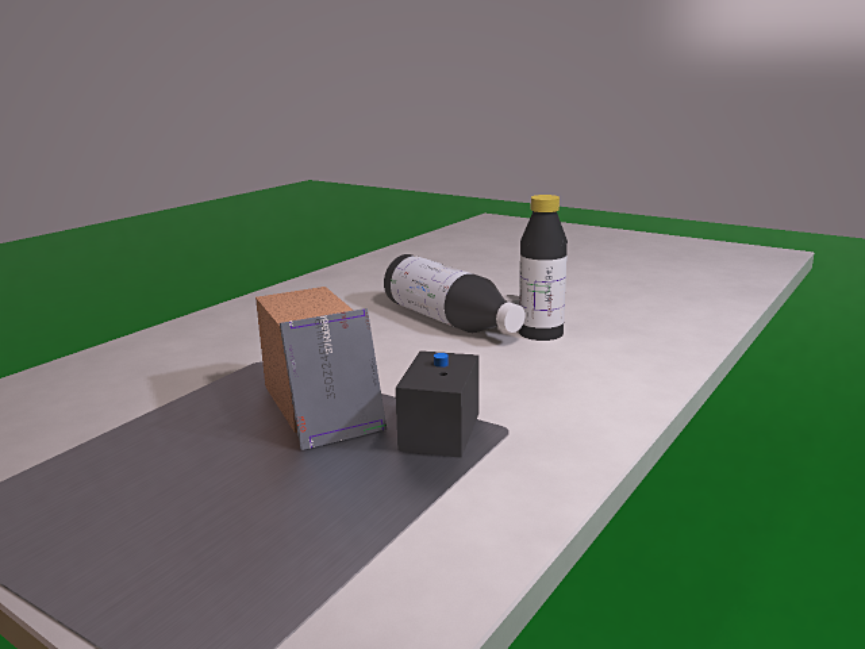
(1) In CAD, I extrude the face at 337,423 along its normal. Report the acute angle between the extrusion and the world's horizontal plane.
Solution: about 18 deg
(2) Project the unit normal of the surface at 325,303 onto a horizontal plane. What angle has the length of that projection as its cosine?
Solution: about 90 deg
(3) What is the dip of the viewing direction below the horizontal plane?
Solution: about 20 deg
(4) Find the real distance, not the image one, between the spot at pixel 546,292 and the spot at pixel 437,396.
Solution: about 271mm
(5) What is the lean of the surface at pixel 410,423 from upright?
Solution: about 0 deg
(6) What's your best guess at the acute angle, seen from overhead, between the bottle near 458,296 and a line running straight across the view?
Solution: about 52 deg
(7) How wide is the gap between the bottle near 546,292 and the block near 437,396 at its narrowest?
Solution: about 190mm
